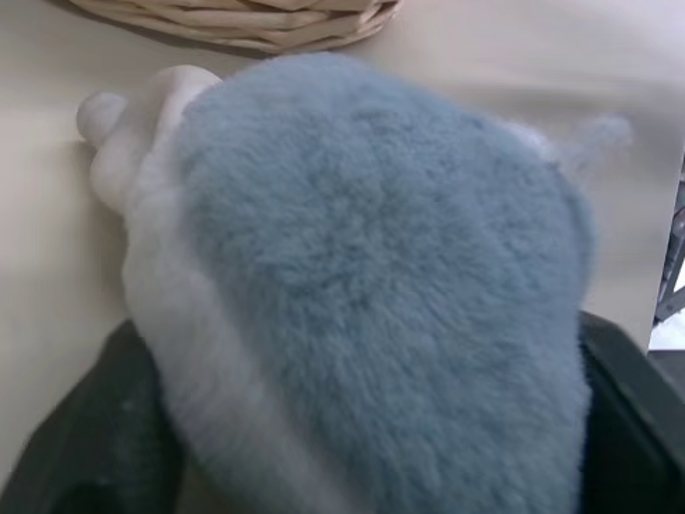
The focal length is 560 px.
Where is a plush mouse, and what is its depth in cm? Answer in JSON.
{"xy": [364, 340], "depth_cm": 6.0}
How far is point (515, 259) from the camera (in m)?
0.066
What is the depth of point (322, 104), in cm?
7.3
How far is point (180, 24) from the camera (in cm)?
18.5
